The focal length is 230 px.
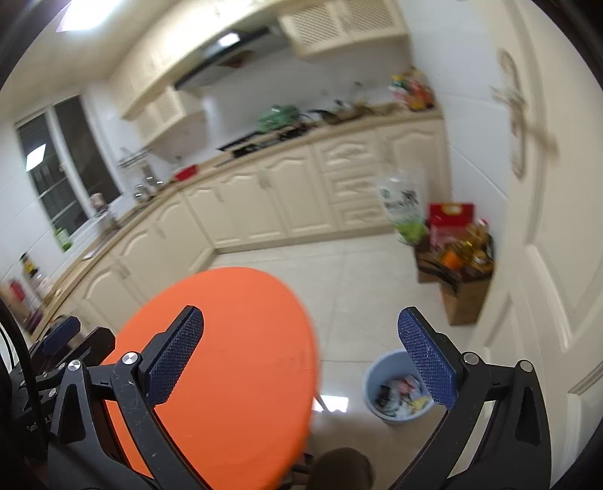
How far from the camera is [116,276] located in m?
1.202

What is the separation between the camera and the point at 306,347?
0.308 metres

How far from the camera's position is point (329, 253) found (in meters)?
1.640

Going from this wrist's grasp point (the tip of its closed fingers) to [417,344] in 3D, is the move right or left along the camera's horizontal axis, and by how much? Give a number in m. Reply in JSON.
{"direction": "right", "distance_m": 0.052}

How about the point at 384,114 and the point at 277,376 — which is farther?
the point at 384,114

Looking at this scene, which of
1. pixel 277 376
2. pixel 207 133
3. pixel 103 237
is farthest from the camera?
pixel 207 133

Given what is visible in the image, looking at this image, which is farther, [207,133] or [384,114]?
[207,133]

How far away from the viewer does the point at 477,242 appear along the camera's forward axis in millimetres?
750

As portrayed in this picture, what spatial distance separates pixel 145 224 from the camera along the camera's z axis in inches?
58.02

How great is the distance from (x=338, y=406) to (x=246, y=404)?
2.468ft

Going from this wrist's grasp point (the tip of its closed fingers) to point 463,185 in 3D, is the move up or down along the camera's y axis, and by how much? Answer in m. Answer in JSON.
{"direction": "up", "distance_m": 0.344}

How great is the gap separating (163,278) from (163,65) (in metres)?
1.787

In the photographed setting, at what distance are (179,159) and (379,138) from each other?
2133 millimetres

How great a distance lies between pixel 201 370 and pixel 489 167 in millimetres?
1054

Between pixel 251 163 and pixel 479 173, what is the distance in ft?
4.453

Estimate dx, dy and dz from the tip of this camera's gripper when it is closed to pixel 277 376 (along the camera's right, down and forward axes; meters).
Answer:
(-0.031, 0.144, 0.152)

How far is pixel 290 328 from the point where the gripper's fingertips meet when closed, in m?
0.238

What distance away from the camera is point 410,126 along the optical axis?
1091 millimetres

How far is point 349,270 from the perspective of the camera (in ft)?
4.708

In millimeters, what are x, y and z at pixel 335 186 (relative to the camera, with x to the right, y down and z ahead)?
(239, -372, 1457)

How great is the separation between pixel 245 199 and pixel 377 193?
0.955 meters

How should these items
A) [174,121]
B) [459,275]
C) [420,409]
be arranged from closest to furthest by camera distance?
[420,409]
[459,275]
[174,121]

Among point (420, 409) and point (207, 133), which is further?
point (207, 133)

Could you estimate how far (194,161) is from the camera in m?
2.238

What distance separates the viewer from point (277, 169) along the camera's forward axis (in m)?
1.488

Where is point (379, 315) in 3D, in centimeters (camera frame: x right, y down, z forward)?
(41.5, 36.5, 110.7)

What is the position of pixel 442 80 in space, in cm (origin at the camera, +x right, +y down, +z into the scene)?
(72.9, -83.3, 79.6)
